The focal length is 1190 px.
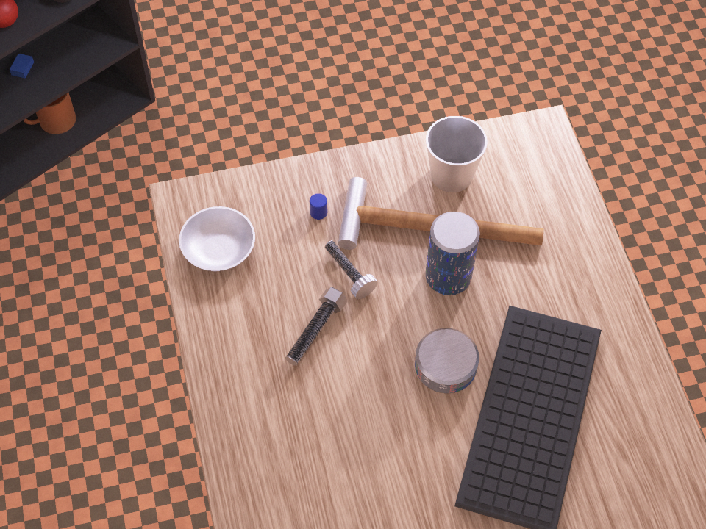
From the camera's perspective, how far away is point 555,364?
1.597 m

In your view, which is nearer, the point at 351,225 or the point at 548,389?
the point at 548,389

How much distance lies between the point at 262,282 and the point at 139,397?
998mm

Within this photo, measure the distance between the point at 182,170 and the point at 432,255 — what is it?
140.8 centimetres

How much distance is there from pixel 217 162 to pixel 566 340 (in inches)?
58.03

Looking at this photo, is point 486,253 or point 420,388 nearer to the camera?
point 420,388

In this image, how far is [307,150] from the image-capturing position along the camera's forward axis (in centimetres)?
292.5

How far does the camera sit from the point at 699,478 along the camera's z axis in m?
1.533

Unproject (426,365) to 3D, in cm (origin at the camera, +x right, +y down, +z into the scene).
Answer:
(9.8, 13.4, 157.4)

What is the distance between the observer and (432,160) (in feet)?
5.596

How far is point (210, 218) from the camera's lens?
67.54 inches

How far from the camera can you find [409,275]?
5.531 feet

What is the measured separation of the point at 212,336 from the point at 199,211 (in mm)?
191

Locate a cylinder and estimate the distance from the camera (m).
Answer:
(318,206), 1.706 m

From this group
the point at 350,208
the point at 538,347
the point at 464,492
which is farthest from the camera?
the point at 350,208

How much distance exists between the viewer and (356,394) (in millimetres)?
1590

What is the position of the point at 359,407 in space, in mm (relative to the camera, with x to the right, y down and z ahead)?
(8, 191, 1581)

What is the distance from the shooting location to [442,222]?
158.8cm
